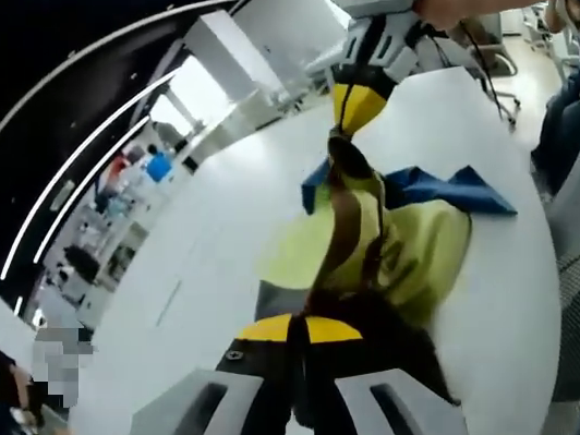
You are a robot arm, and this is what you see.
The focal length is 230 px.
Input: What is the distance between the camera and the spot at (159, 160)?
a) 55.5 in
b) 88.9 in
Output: b)
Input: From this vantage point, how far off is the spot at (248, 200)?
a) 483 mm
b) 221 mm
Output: a)
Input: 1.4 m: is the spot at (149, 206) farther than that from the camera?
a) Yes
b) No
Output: a)
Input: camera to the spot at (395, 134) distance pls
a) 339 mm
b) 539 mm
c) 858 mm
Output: a)
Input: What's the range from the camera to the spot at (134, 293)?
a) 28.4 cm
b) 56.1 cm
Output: b)
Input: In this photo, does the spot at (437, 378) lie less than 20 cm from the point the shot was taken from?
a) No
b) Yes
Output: b)
